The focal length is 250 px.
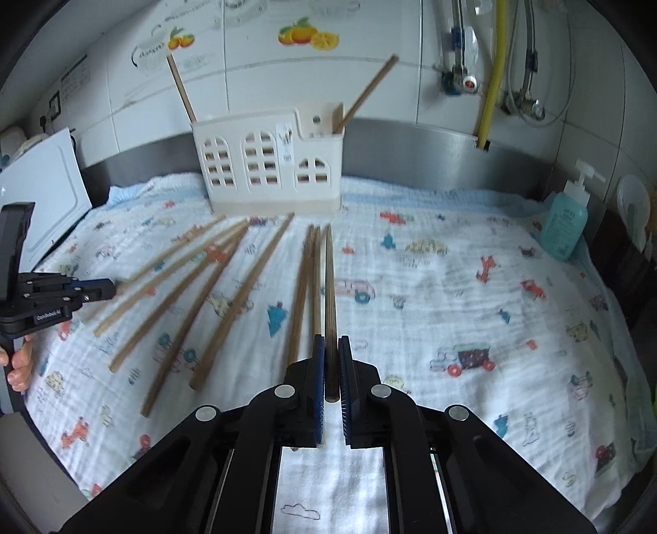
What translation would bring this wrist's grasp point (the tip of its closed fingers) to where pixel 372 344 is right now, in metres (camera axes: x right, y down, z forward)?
(0.033, 0.013, 0.056)

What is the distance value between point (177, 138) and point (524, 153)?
2.178ft

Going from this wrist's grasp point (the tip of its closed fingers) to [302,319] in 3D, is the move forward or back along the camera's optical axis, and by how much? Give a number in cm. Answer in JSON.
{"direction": "forward", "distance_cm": 7.1}

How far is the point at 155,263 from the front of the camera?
0.846ft

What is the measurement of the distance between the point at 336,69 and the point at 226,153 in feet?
0.75

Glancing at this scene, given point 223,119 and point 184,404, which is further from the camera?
point 223,119

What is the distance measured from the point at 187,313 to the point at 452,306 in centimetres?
24.1

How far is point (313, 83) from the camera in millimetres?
320

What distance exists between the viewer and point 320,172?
0.932ft

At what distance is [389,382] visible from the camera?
162 mm

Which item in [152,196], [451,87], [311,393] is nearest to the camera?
[311,393]

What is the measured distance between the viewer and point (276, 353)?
17.8cm

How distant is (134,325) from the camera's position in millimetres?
191

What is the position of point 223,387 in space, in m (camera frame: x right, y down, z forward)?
(-0.073, 0.076, 0.156)

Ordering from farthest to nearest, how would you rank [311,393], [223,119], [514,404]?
1. [223,119]
2. [514,404]
3. [311,393]

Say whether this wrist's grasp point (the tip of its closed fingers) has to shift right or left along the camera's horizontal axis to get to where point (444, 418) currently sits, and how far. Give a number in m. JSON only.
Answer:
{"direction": "right", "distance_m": 0.035}

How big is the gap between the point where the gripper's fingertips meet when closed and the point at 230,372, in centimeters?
8.5

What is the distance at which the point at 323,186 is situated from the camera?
29.8 centimetres

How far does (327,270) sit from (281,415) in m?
0.16

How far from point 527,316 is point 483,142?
0.31 m

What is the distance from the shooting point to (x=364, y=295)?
0.727 feet

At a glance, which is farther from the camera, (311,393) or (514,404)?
(514,404)

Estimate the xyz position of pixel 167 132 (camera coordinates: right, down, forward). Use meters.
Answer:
(-0.331, -0.302, 0.379)

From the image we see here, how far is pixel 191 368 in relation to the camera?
16.6 centimetres

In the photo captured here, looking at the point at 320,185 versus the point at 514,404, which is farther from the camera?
the point at 320,185

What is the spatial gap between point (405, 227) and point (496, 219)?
177 millimetres

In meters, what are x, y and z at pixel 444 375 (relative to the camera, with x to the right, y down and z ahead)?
(0.085, 0.070, 0.162)
